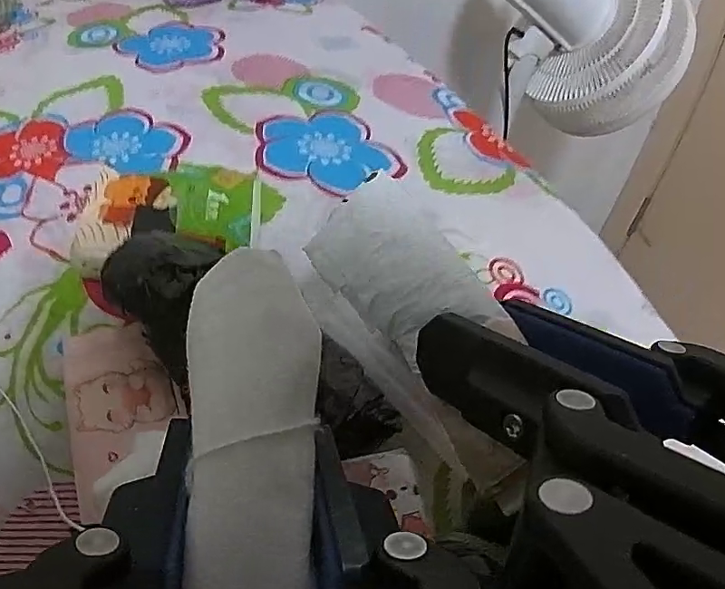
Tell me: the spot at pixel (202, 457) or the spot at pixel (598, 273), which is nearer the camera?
spot at pixel (202, 457)
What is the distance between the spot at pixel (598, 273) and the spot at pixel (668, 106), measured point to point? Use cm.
104.4
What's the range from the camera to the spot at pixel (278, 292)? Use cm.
10.7
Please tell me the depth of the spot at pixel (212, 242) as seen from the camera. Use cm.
20.5
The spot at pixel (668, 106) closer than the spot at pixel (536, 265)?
No
